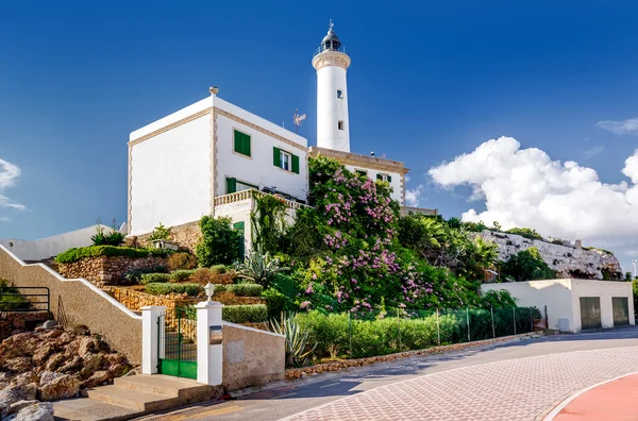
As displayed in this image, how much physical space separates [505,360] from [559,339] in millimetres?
9891

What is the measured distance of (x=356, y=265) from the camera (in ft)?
79.4

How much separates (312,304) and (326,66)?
108 ft

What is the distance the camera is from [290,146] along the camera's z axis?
29.9 m

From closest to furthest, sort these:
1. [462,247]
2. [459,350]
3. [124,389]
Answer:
[124,389]
[459,350]
[462,247]

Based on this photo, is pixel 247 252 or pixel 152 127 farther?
pixel 152 127

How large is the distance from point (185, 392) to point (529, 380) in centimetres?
793

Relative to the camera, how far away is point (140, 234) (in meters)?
27.4

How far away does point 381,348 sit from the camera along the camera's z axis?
17922 mm

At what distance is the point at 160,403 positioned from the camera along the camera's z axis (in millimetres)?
10383

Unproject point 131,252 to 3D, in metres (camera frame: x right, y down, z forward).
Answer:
(-7.48, 1.67, 21.02)

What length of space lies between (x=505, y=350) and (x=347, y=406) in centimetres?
1217

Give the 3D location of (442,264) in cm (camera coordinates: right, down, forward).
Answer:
(804, 348, 3419)

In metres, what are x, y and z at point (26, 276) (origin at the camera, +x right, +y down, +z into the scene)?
(-10.41, 2.36, 18.73)

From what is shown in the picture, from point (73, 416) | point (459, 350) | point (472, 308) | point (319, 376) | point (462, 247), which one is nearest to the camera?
point (73, 416)

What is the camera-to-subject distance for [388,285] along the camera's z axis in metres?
25.0

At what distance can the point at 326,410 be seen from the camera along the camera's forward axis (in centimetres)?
959

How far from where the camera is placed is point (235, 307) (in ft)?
49.8

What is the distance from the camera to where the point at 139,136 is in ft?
93.6

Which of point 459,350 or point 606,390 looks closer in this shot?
point 606,390

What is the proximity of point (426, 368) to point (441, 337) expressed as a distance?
603 centimetres

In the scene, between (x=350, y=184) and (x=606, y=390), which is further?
(x=350, y=184)

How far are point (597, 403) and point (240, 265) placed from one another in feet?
45.6
